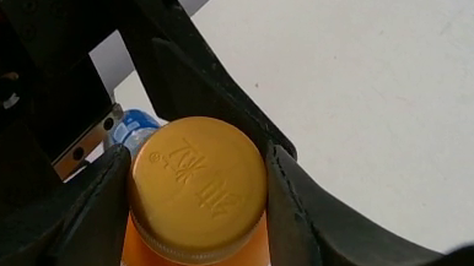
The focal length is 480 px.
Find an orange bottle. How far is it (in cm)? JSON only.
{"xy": [197, 243], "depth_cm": 12.5}
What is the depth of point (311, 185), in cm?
10.8
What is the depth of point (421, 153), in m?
0.38
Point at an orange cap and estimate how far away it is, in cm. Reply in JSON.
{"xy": [199, 172], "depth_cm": 13.3}
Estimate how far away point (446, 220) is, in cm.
34.0
